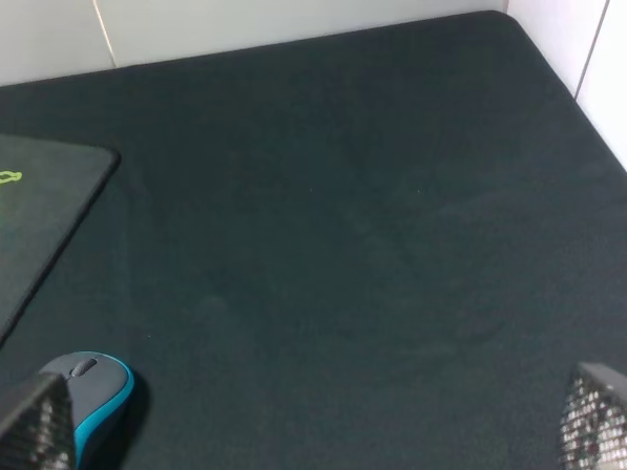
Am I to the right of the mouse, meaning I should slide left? Yes
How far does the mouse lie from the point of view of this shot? 14.9 inches
